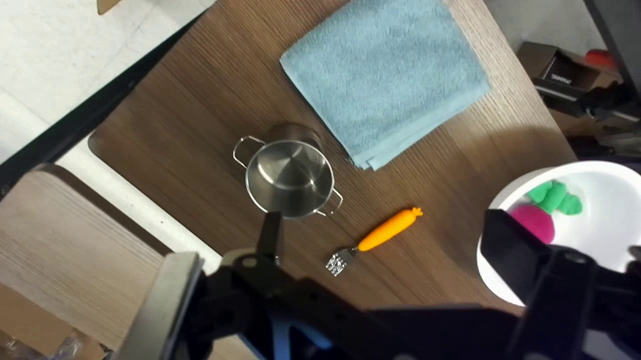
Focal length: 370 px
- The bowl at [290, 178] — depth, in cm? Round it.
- Depth: 45 centimetres.
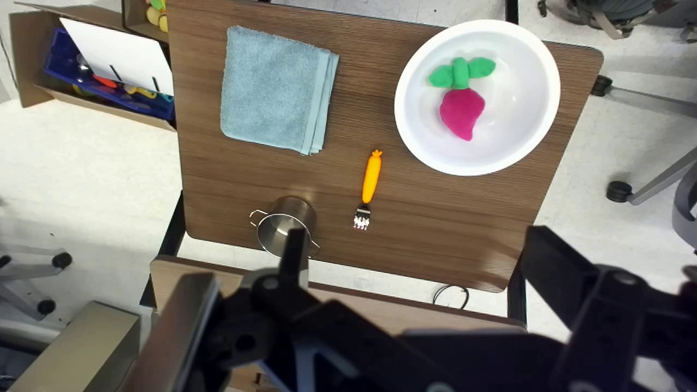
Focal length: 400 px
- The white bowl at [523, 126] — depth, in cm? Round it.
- Depth: 55 centimetres.
